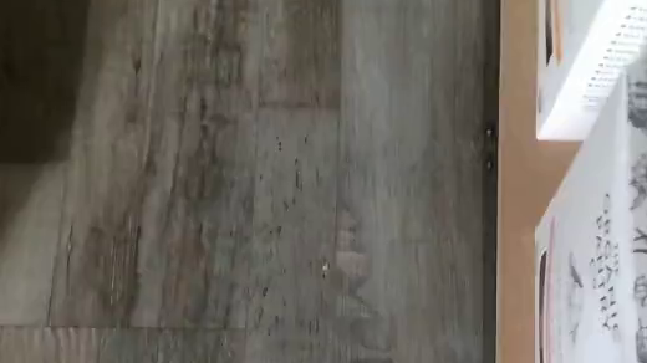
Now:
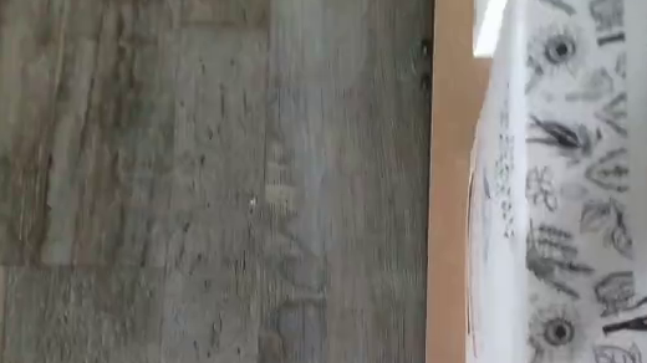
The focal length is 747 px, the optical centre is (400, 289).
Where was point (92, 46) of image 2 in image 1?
[177, 124]
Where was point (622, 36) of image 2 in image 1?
out of view
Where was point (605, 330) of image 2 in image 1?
out of view
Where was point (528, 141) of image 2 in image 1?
[634, 251]
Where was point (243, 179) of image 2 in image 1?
[316, 247]
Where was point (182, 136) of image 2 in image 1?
[260, 207]
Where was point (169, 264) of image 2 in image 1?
[249, 326]
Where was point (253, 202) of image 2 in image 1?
[325, 268]
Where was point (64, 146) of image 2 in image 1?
[152, 217]
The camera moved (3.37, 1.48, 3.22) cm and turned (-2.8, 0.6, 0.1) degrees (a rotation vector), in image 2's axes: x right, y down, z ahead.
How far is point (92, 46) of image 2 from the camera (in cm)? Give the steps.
In image 1: (177, 124)
Lens distortion: small
Without the rotation = (177, 124) rotated by (2.8, -0.6, -0.1) degrees = (165, 85)
Disparity in x = 165 - 92 = 73 px
Pixels from centre = 165 - 400 = -235 px
Depth = (focal length × move right - pixels from centre × move ahead) / disparity = (747 × 3.37 - (-235) × 3.22) / 73 = (2517.39 - (-756.7)) / 73 = 3274.09 / 73 = 44.9 cm
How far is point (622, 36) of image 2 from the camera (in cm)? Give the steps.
In image 1: out of view, so can't triangulate
Depth by eye ≈ 18.7 cm
